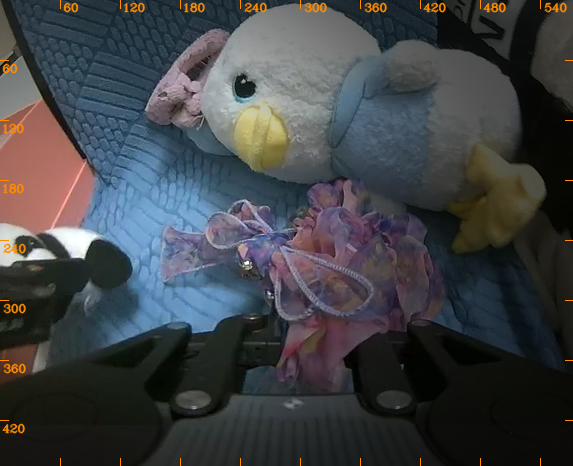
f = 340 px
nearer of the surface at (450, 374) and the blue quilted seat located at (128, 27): surface at (450, 374)
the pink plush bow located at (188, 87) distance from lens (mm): 231
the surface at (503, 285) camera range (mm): 167
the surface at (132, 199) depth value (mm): 285
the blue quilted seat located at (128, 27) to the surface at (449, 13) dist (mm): 261
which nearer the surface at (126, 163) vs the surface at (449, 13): surface at (449, 13)
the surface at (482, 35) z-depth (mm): 184
